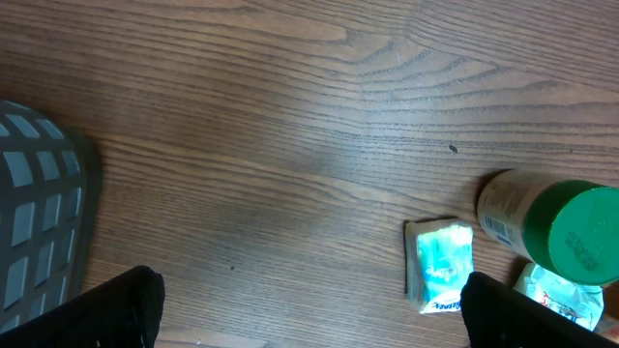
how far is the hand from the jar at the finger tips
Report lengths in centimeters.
Close to 18.5 cm.
